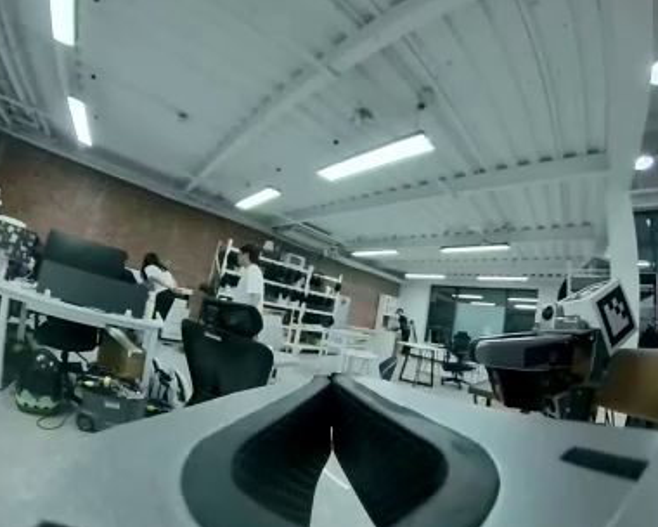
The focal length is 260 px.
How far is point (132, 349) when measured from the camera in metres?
1.678

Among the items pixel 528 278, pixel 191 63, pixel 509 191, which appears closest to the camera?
pixel 191 63

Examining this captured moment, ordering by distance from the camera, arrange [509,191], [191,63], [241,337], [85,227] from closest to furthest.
1. [241,337]
2. [191,63]
3. [509,191]
4. [85,227]

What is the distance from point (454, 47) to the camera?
50.66 inches

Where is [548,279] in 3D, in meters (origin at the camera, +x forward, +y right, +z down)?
(4.081, 4.061, 0.360)

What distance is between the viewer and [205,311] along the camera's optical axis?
1095 millimetres

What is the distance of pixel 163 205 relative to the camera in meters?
4.217

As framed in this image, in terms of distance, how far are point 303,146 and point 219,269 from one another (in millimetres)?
2836

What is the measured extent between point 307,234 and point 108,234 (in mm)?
3592

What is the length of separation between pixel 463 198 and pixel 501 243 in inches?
51.88

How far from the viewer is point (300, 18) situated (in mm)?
1267

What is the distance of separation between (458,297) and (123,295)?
492.3cm

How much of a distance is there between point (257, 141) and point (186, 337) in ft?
8.059

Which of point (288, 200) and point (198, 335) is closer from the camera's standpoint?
point (198, 335)

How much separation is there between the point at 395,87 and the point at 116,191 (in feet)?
15.147

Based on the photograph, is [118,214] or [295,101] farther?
[118,214]

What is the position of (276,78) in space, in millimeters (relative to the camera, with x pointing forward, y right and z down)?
(1836, -429, -1520)

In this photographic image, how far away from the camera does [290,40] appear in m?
1.437

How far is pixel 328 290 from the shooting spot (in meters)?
4.807

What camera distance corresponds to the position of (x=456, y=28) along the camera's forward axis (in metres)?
1.149

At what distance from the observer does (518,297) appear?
431.2 centimetres

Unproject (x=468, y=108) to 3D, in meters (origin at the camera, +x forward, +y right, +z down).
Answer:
(1.778, 1.143, -1.240)

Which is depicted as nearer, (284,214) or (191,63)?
(191,63)
